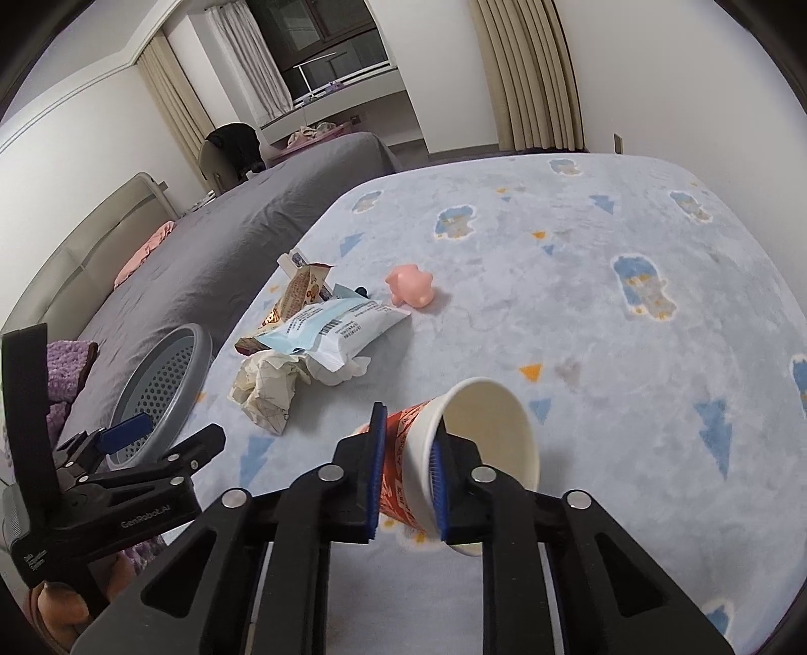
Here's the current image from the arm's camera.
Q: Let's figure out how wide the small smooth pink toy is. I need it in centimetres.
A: 3.7
